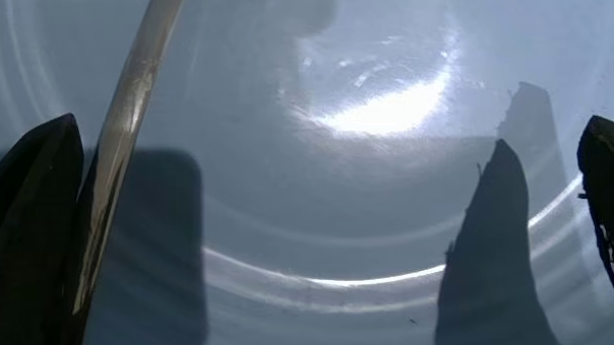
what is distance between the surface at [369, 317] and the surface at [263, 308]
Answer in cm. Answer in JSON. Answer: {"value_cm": 2.2}
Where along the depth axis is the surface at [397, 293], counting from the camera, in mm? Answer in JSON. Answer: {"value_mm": 142}
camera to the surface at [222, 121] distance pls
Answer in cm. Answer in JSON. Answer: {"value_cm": 14.5}
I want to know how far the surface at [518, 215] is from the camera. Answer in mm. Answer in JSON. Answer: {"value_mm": 147}
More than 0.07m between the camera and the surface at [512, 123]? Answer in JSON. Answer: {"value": true}
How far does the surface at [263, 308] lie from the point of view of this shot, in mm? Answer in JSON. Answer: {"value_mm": 138}
